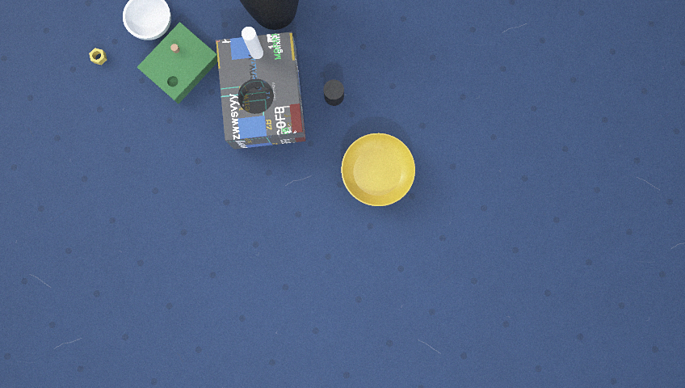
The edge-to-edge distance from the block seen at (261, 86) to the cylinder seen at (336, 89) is 3 cm.
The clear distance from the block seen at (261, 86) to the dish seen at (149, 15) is 7 cm.
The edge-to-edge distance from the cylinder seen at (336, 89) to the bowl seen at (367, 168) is 5 cm.
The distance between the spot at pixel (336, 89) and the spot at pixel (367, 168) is 10 cm.
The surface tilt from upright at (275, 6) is 3 deg.
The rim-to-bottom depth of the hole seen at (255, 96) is 3 cm.
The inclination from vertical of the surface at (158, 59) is 90 deg.
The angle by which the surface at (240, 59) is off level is 0 deg.
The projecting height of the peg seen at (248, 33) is 5 cm.
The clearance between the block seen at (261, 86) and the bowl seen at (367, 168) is 5 cm.
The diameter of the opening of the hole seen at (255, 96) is 4 cm.
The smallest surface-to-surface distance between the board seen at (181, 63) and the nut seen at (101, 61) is 4 cm.
